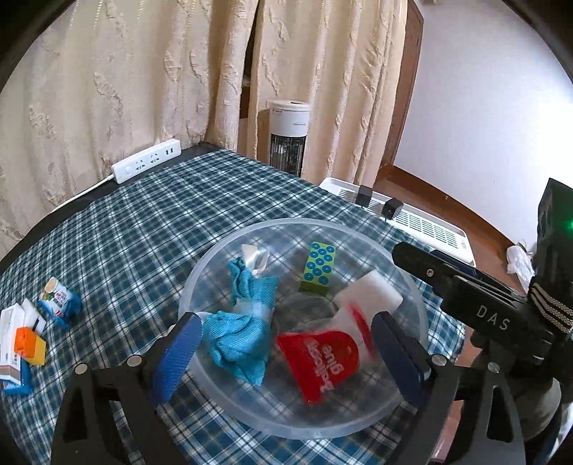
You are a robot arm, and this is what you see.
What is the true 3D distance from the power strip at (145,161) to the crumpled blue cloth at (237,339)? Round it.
Approx. 49 centimetres.
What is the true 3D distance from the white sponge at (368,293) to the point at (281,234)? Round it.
Approx. 13 centimetres.
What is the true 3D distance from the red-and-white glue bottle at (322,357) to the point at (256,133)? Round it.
Approx. 60 centimetres.
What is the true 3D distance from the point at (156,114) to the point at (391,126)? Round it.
Approx. 205 centimetres.
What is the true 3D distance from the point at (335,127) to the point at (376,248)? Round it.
Approx. 75 centimetres.
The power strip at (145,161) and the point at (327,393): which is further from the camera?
The power strip at (145,161).
